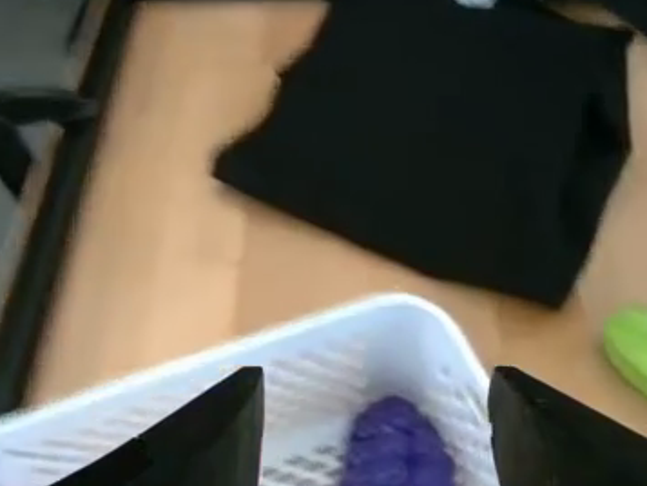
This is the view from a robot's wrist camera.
For my lab report, what is the width of the black cloth at (439,142)? Tell me briefly.
Around 21.9 cm, I'd say.
